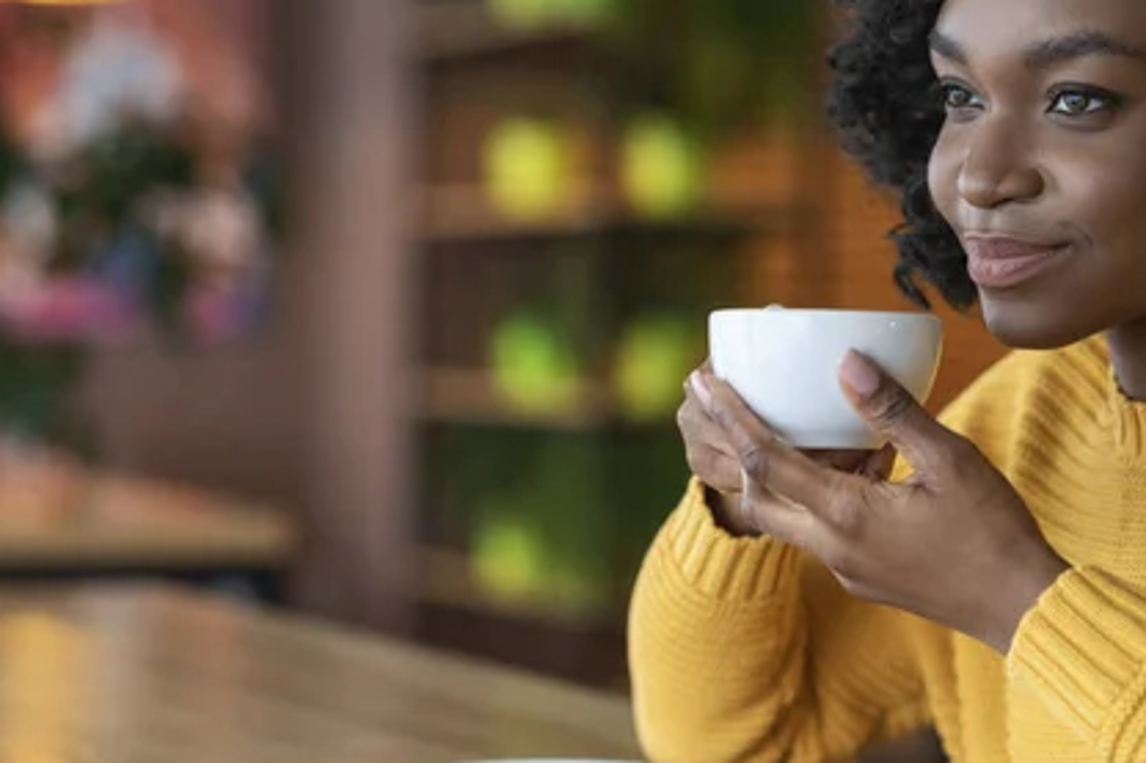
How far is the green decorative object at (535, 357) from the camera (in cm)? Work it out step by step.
Edges: (535, 315), (535, 414)
Physical size ~ 20.5 cm
Apparent size = 414 - 315 = 99 px
Focal length ~ 2700 px
Distance = focal length * physical size / apparent size = 2700 * 20.5 / 99 = 559.1 cm
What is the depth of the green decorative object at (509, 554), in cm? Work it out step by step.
Edges: (509, 516), (509, 601)
Physical size ~ 18.0 cm
Apparent size = 601 - 516 = 85 px
Distance = focal length * physical size / apparent size = 2700 * 18.0 / 85 = 571.8 cm
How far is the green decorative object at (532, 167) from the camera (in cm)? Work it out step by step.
Edges: (525, 116), (525, 218)
Physical size ~ 21.2 cm
Apparent size = 218 - 116 = 102 px
Distance = focal length * physical size / apparent size = 2700 * 21.2 / 102 = 561.2 cm
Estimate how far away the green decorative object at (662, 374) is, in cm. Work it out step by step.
Edges: (656, 313), (656, 421)
Physical size ~ 21.7 cm
Apparent size = 421 - 313 = 108 px
Distance = focal length * physical size / apparent size = 2700 * 21.7 / 108 = 542.5 cm
